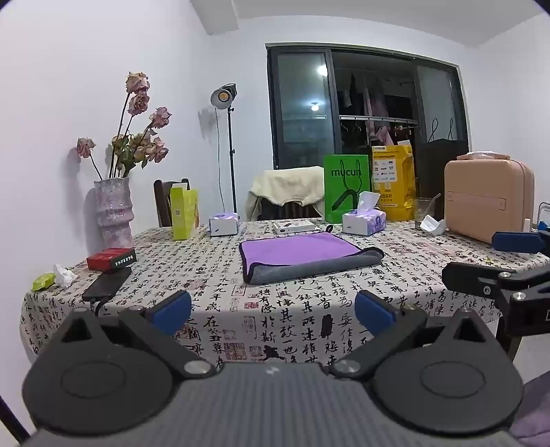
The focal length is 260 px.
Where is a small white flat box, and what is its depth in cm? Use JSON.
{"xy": [294, 226], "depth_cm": 89.2}
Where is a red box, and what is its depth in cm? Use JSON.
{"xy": [111, 259], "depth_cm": 54.1}
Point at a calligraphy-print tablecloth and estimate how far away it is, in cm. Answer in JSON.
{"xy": [309, 316], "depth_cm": 37.3}
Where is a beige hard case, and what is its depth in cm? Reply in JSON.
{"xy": [488, 199], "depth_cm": 50.9}
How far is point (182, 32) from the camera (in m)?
1.404
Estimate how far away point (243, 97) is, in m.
2.245
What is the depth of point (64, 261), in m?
0.562
